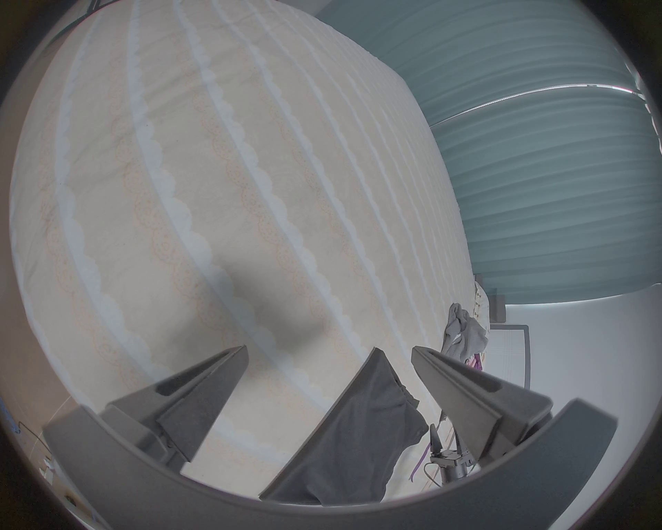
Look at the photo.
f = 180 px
the spot at pixel <283, 127> depth estimate = 16.5 cm
lens-to-spot at pixel <377, 243> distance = 25.5 cm
depth reading for the spot at pixel <438, 179> = 63.0 cm
viewer distance to the spot at pixel <442, 217> = 56.7 cm
